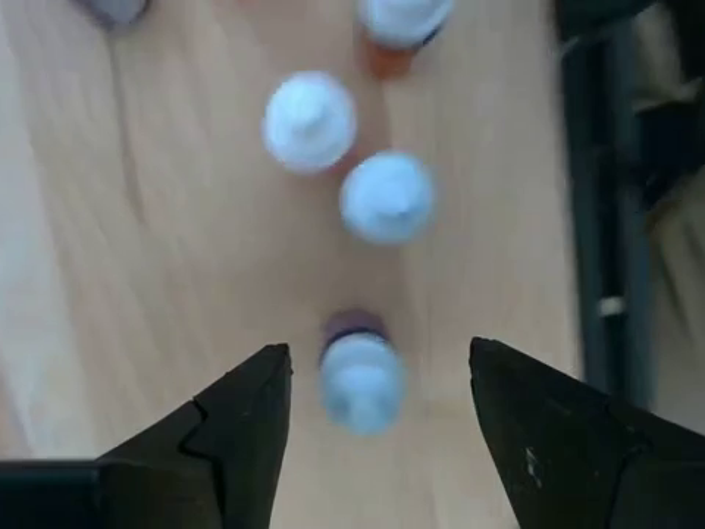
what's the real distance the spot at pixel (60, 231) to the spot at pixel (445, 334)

approx. 0.109m

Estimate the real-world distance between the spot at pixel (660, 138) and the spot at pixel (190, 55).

approx. 0.123m

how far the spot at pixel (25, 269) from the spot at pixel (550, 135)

approx. 0.146m

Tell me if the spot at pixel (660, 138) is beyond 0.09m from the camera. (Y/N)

Y

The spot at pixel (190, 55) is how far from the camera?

approx. 0.121m

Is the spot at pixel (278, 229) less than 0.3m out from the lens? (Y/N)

Y

